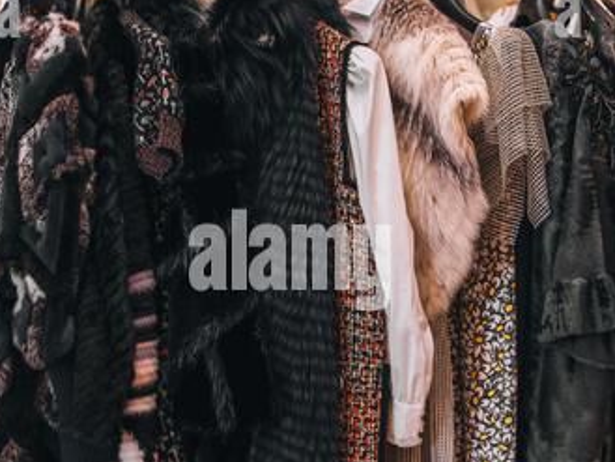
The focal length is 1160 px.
Quick one: depth of the white blouse? A rough figure will do.
=> roughly 1.7 m
I need the actual distance from the spot at pixel column 565, row 146 to the white blouse at column 391, row 244, not the on-screen one. A rough figure will do.
=> roughly 0.3 m
What's the distance from my viewpoint to the spot at pixel column 473, row 197? A rough figure will do.
=> roughly 1.7 m
Estimate the camera's range to the spot at pixel column 488, row 169. A rough figure will do.
=> roughly 1.8 m
What's the 3D distance the spot at pixel column 488, row 169 to the spot at pixel column 473, row 197? A rough figure will do.
=> roughly 0.1 m
Compute the depth of the spot at pixel column 541, row 249 in camera coordinates. A rough figure will do.
=> roughly 1.8 m
Estimate the distance between the camera and the spot at pixel column 565, row 146. A rough figure will do.
=> roughly 1.8 m
